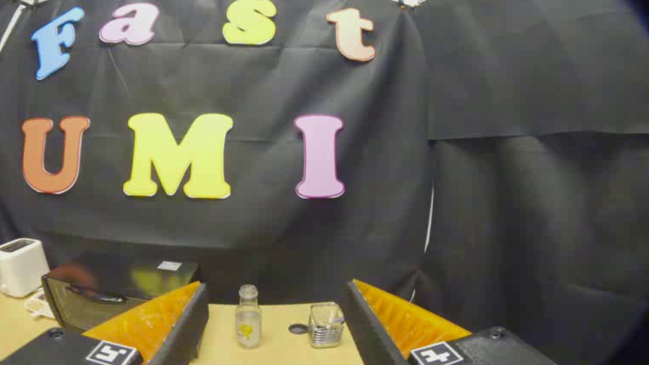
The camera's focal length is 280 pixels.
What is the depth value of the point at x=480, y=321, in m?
The depth is 0.683 metres.

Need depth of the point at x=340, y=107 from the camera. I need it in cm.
Estimated at 92.3 centimetres.

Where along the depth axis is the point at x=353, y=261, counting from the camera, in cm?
It's 93.3 centimetres away.

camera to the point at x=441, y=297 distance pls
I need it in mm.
Its depth is about 880 millimetres.

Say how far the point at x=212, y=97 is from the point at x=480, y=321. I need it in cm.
It's about 122.3 centimetres.

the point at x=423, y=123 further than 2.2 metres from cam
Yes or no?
no

